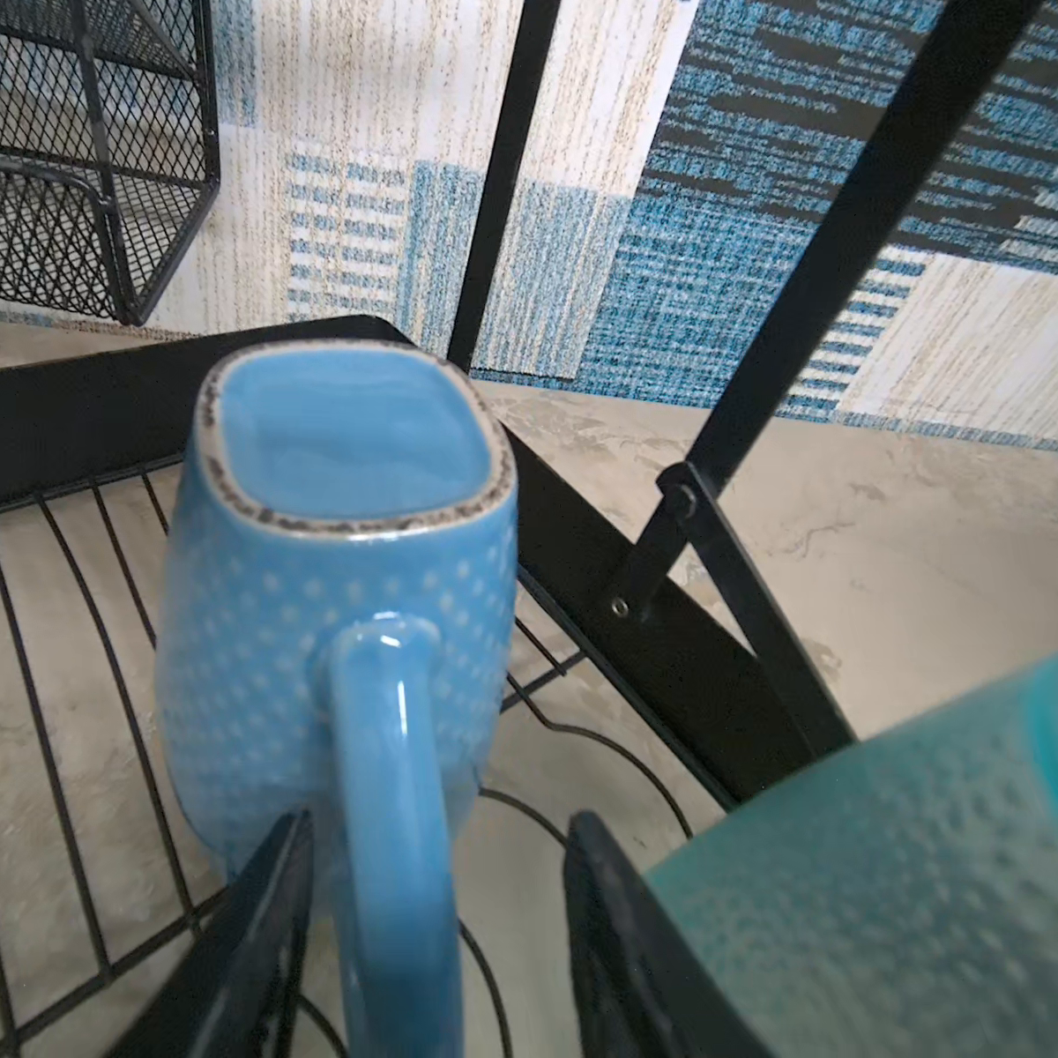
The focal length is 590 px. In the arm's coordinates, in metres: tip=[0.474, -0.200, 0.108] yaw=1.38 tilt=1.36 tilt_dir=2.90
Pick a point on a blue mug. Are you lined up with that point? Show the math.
Blue mug: pixel (344, 526)
Going straight down, the gripper lands at: (443, 848)
Error right in the picture ≈ -0.022 m
Error up in the picture ≈ 0.020 m
Picture right, in the arm's axes = (cos(yaw), sin(yaw)) = (cos(1.38), sin(1.38)) = (0.190, 0.982)
Picture up, in the arm's axes = (-sin(yaw), cos(yaw)) = (-0.982, 0.190)
Move = error right · picture right + error up · picture up = -0.022 · (0.190, 0.982) + 0.020 · (-0.982, 0.190) = (-0.024, -0.018) m
Target = tip + move = (0.474, -0.200) + (-0.024, -0.018) = (0.450, -0.218) m
Length of the move = √((-0.024)² + (-0.018)²) = 0.030 m
Lined up (within 0.02 m)? 0.030 ≥ 0.02, so no
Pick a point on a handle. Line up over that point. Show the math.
Handle: pixel (397, 923)
Going straight down, the gripper lands at: (443, 848)
Error right in the picture ≈ -0.008 m
Error up in the picture ≈ -0.013 m
Picture right, in the arm's axes = (cos(yaw), sin(yaw)) = (cos(1.38), sin(1.38)) = (0.190, 0.982)
Picture up, in the arm's axes = (-sin(yaw), cos(yaw)) = (-0.982, 0.190)
Move = error right · picture right + error up · picture up = -0.008 · (0.190, 0.982) + (-0.013) · (-0.982, 0.190) = (0.011, -0.010) m
Target = tip + move = (0.474, -0.200) + (0.011, -0.010) = (0.485, -0.210) m
Length of the move = √(0.011² + (-0.010)²) = 0.015 m
Lined up before the move (within 0.02 m)? 0.015 < 0.02, so yes
